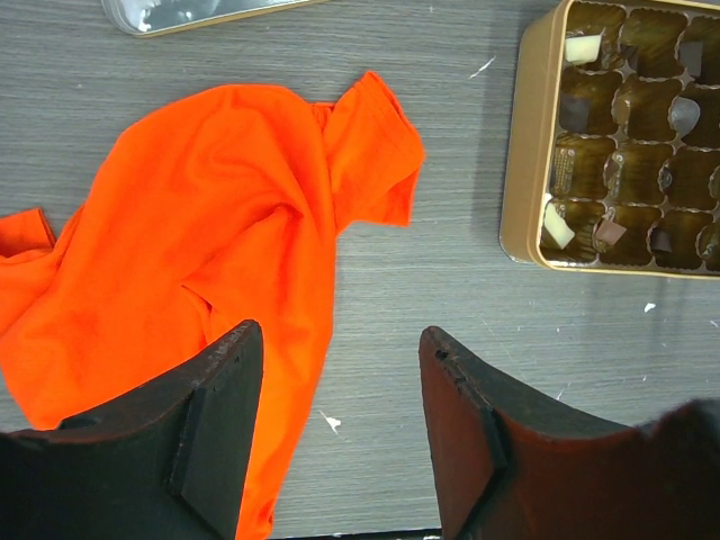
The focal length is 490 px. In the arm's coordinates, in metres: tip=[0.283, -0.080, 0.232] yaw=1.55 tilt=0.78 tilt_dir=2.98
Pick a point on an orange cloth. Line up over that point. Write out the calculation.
Orange cloth: at (236, 180)
Going straight down, the gripper lands at: (306, 274)
Gap right in the image ≈ -0.046 m
Gap up in the image ≈ 0.062 m
Image right, in the arm's axes = (cos(yaw), sin(yaw)) = (cos(1.55), sin(1.55)) = (0.021, 1.000)
Image up, in the arm's axes = (-sin(yaw), cos(yaw)) = (-1.000, 0.021)
Move = gap right · image right + gap up · image up = -0.046 · (0.021, 1.000) + 0.062 · (-1.000, 0.021) = (-0.063, -0.045) m
New position = tip + move = (0.283, -0.080) + (-0.063, -0.045) = (0.220, -0.125) m
Length of the move = √((-0.063)² + (-0.045)²) = 0.077 m
Lined up before the move (within 0.02 m)? 0.077 ≥ 0.02, so no
